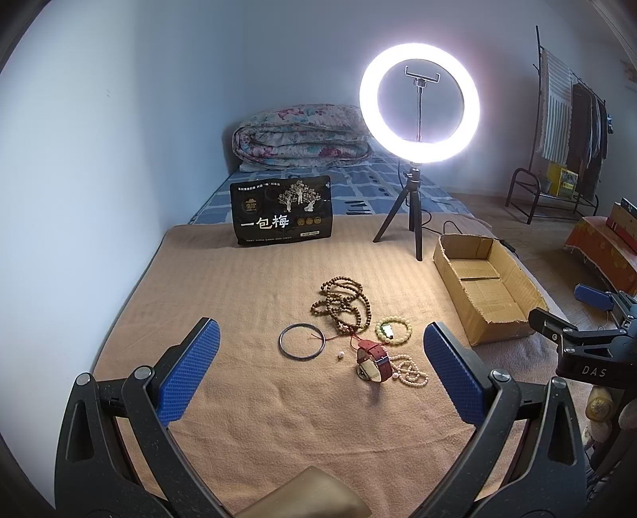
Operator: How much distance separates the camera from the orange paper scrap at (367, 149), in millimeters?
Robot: Orange paper scrap not visible.
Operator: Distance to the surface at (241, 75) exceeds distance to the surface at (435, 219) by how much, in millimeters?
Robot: 533 mm.
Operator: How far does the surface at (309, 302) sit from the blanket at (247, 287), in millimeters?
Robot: 128 mm.
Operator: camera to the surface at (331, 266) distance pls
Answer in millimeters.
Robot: 519 mm.
